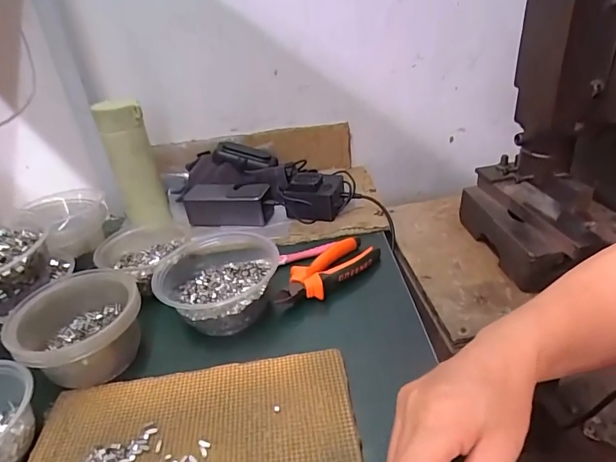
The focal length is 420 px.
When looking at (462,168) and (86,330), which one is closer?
(86,330)

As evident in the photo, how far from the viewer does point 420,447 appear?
235 millimetres

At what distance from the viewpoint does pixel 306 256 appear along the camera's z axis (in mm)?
548

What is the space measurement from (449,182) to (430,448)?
2.061 feet

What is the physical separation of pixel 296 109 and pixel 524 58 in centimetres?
38.4

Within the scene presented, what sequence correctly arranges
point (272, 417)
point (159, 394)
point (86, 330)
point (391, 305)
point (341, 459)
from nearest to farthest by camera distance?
point (341, 459), point (272, 417), point (159, 394), point (86, 330), point (391, 305)

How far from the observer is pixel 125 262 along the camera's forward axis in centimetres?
54.1

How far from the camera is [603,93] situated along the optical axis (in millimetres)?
376

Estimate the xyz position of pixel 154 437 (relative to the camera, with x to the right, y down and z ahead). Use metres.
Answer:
(-0.126, 0.171, 0.343)

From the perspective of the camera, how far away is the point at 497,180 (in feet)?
1.80

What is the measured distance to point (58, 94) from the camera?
633 mm

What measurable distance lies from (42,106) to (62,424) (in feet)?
1.72

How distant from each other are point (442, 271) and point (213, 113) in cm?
48.1

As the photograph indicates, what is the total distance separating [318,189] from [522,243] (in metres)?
0.27

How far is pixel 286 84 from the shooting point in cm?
67.6

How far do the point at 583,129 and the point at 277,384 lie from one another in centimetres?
39.4

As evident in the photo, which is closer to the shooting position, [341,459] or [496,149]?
[341,459]

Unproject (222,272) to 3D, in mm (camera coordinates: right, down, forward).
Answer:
(-103, 51, 506)

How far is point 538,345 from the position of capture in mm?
274

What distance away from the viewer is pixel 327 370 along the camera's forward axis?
38.0 cm

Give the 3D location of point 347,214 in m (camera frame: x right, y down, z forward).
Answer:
(0.059, -0.025, 0.619)

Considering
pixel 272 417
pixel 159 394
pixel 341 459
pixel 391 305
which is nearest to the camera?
pixel 341 459

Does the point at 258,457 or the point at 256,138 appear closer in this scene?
the point at 258,457
